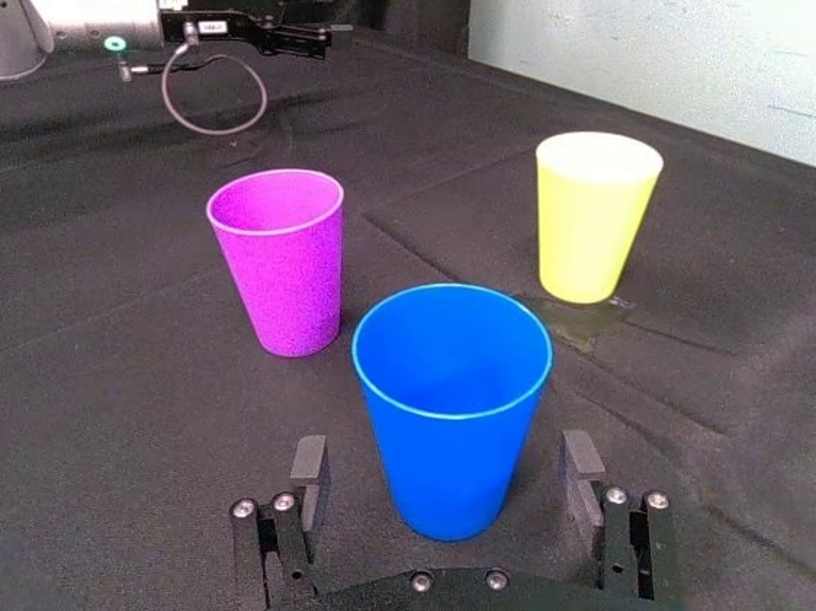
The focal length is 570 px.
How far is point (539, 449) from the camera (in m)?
0.247
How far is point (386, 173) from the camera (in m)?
0.474
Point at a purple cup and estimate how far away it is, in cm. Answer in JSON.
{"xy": [249, 215], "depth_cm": 29.3}
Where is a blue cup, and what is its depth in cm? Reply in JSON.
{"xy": [452, 357], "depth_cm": 22.5}
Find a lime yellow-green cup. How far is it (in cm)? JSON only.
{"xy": [597, 176], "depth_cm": 27.8}
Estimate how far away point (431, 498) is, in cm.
19.3
